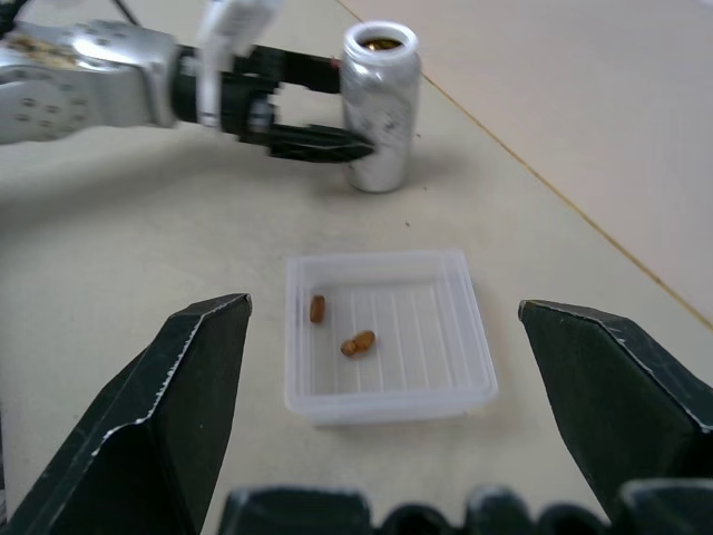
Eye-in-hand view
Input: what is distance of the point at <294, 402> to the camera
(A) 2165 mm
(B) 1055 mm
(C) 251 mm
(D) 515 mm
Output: C
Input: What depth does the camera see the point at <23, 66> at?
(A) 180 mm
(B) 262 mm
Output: B
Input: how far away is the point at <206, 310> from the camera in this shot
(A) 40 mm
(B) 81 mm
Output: B
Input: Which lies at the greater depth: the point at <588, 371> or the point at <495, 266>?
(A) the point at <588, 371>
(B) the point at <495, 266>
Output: B
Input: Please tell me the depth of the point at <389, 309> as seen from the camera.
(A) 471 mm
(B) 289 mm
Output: B
